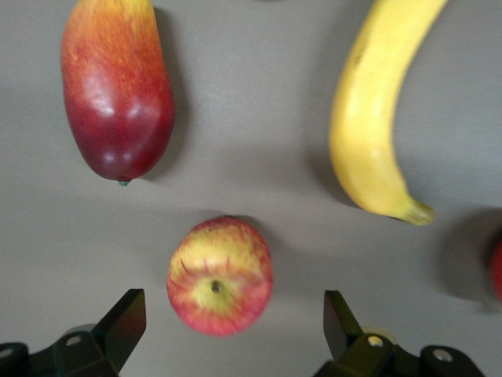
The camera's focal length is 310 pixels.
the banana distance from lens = 19 cm
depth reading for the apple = 19 cm
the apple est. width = 7 cm
